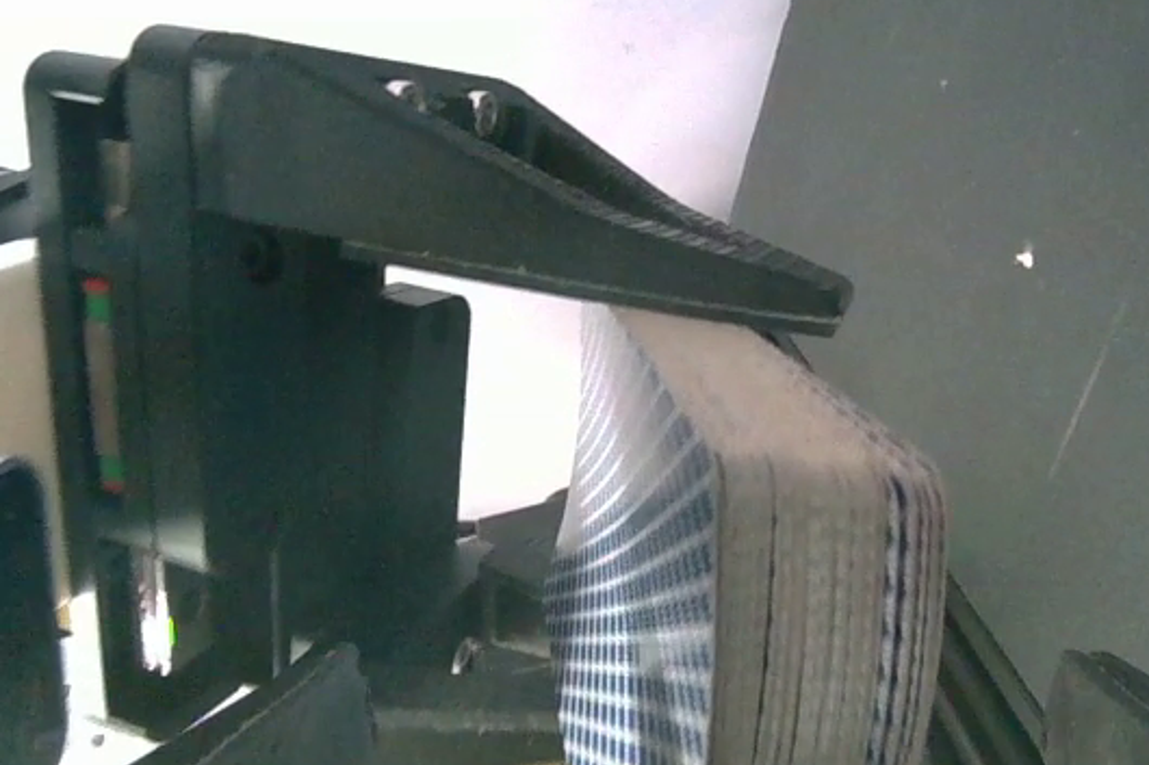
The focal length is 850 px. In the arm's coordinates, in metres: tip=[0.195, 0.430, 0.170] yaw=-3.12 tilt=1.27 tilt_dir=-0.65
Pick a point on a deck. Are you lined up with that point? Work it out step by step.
Deck: at (738, 616)
Where the gripper would land if lowered vertically: right of the picture
Gap right in the picture: about 0.026 m (as if seen from straight overhead; perspective puts the point's pixel left of the landing spot)
Gap up in the picture: about 0.010 m
Picture right, in the arm's axes = (cos(yaw), sin(yaw)) = (cos(-3.12), sin(-3.12)) = (-1.000, -0.022)
Picture up, in the arm's axes = (-sin(yaw), cos(yaw)) = (0.022, -1.000)
Move = gap right * picture right + gap up * picture up = 0.026 * (-1.000, -0.022) + 0.010 * (0.022, -1.000) = (-0.026, -0.011) m
New position = tip + move = (0.195, 0.430) + (-0.026, -0.011) = (0.169, 0.419) m
Length of the move = sqrt((-0.026)^2 + (-0.011)^2) = 0.028 m
Lined up (within 0.02 m)? 0.028 >= 0.02, so no
